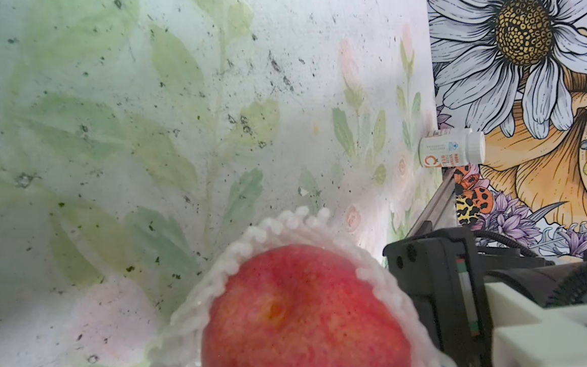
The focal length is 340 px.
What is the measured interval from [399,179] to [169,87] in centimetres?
32.2

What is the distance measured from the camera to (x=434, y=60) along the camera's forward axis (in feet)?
2.08

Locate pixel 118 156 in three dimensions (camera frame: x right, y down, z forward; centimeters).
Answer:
(-7.5, -1.0, 15.3)

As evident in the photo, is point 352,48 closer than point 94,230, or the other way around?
point 94,230

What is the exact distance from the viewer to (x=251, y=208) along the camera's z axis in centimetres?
21.5

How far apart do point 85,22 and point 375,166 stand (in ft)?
0.93

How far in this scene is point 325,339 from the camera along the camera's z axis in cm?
8.2

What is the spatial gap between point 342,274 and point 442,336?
0.07 metres

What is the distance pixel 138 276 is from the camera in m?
0.16

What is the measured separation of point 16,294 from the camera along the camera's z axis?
122 millimetres

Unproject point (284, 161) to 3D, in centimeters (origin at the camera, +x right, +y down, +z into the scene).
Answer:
(-0.6, -1.4, 24.3)

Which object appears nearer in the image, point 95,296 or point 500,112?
point 95,296

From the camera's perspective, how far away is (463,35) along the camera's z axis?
0.60 meters

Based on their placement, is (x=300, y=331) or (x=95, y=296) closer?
(x=300, y=331)

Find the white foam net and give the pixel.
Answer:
(175, 335)

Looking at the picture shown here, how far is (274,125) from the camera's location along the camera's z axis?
237 mm

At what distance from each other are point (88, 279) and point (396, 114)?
372 mm

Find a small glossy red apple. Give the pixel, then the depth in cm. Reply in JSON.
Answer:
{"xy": [306, 361], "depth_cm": 8.0}

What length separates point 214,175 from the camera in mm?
193
